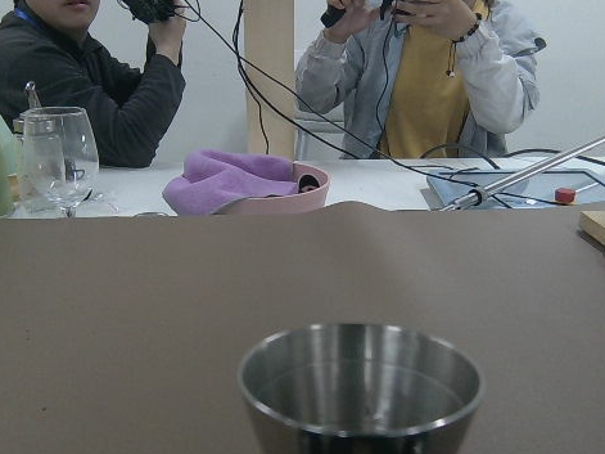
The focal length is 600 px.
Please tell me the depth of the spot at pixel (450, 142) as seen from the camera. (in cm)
138 cm
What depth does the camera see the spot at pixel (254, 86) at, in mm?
1153 mm
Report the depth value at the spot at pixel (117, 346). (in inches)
15 in
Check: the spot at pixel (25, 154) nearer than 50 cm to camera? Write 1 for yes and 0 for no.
0
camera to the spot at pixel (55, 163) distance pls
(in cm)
66 cm
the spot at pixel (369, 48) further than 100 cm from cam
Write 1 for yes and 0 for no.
1
